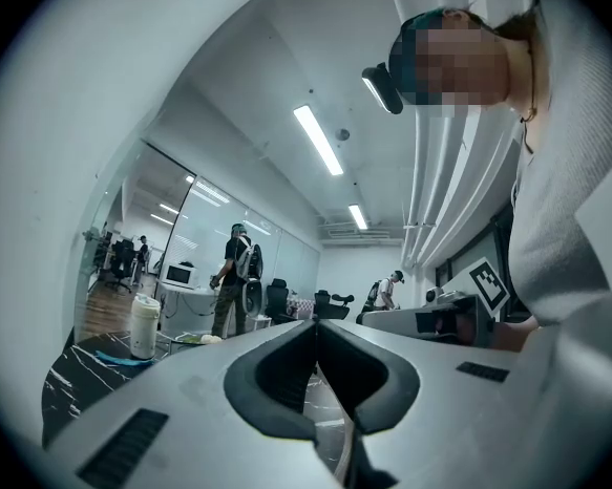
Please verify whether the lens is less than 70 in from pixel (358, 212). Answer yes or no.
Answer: no
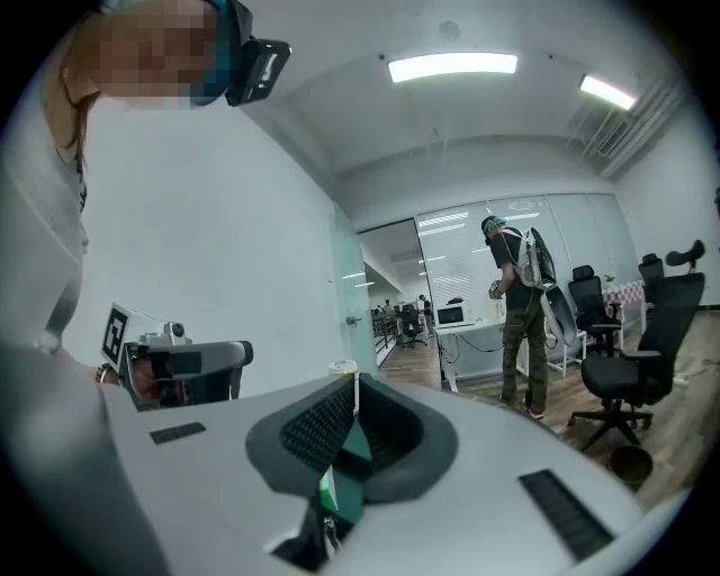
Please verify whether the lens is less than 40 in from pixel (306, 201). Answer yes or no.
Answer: no
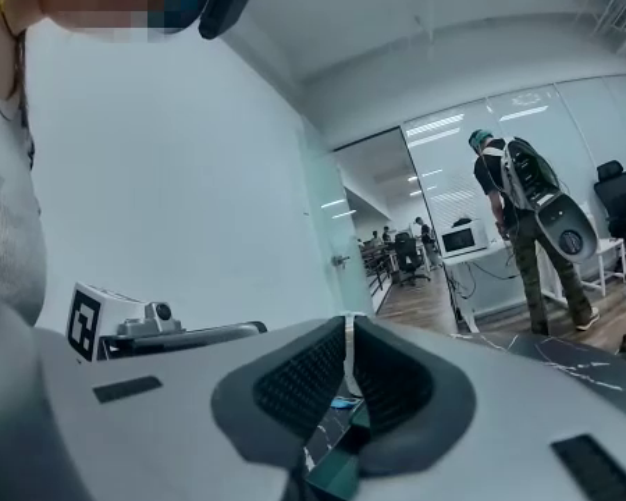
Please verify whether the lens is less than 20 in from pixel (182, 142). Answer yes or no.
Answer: no
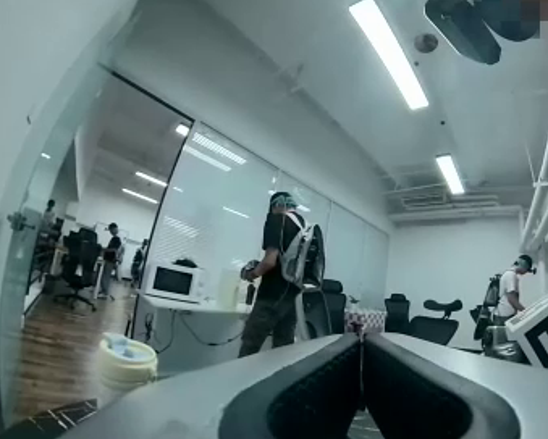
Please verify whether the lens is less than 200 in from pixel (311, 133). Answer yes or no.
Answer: yes
